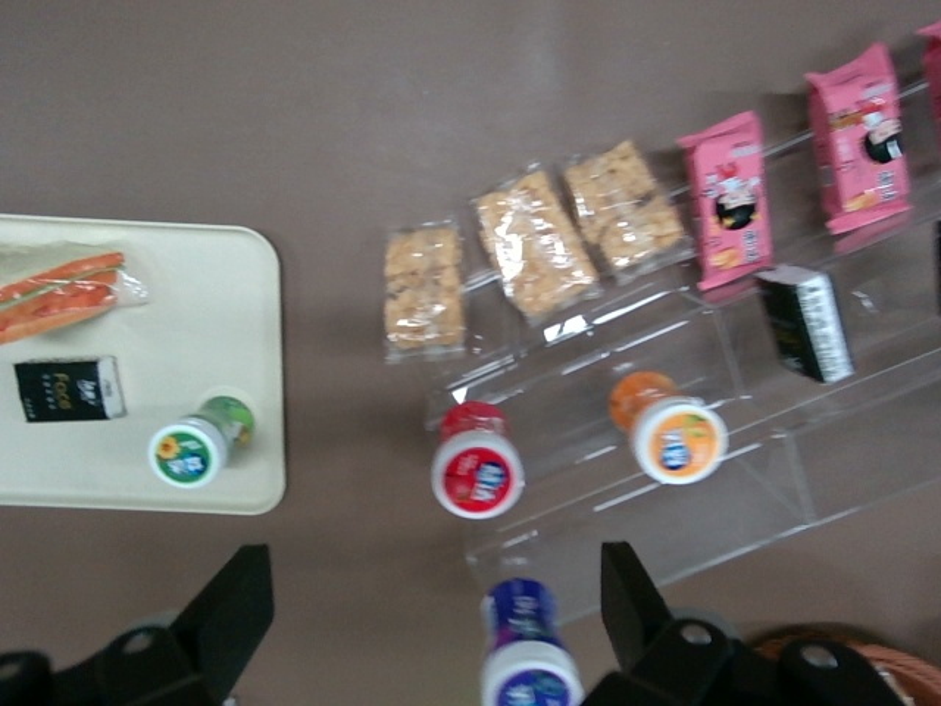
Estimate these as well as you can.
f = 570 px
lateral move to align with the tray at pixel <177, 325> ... 0.259 m left
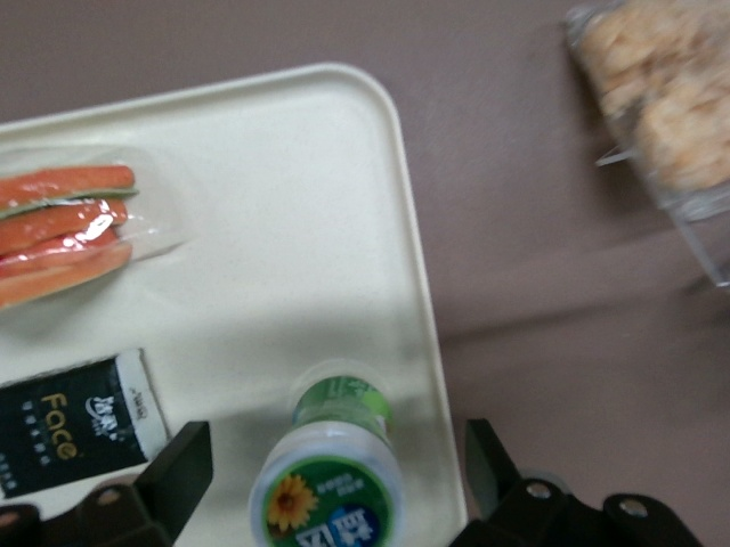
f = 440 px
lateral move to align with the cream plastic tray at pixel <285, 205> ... 0.034 m left
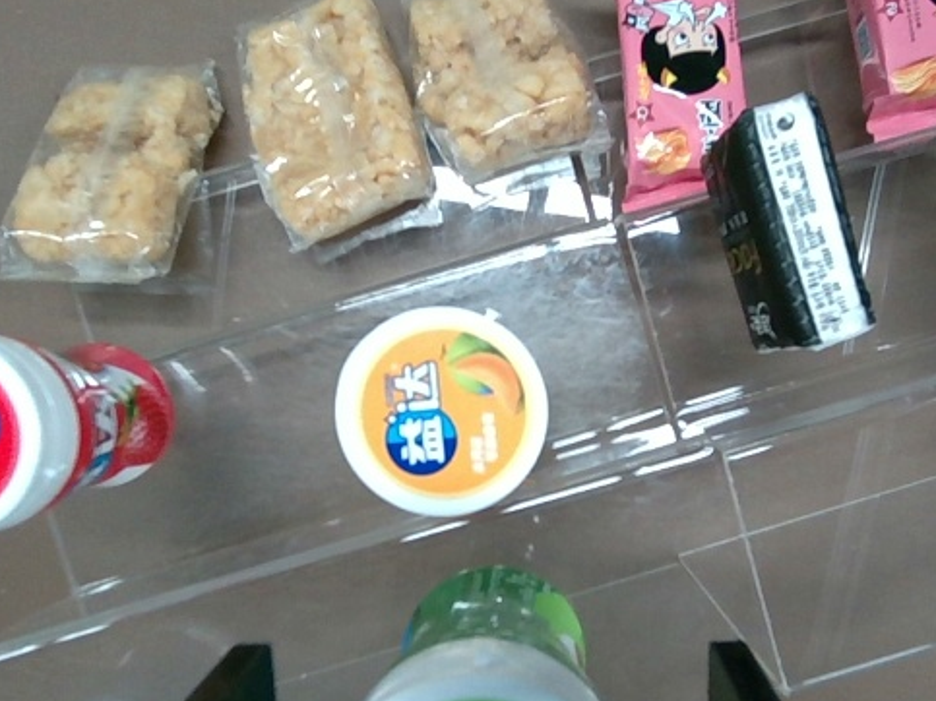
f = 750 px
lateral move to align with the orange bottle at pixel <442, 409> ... 0.016 m left
